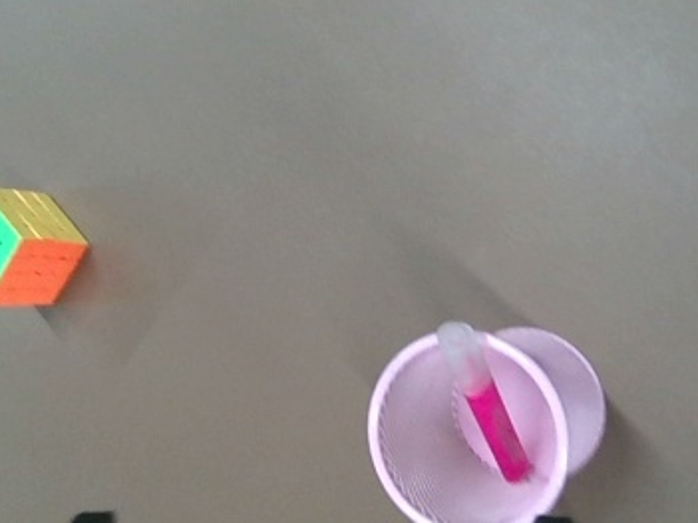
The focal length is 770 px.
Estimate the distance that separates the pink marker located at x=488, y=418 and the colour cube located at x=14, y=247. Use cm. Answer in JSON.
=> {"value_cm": 33.6}
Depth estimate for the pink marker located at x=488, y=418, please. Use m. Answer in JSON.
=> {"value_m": 0.350}
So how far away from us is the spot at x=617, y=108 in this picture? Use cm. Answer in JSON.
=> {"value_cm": 38.7}
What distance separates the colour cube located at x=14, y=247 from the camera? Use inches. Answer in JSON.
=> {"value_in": 20.2}
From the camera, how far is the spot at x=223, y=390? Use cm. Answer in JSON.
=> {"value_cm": 50.2}
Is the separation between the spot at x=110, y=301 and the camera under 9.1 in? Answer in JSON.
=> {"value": false}
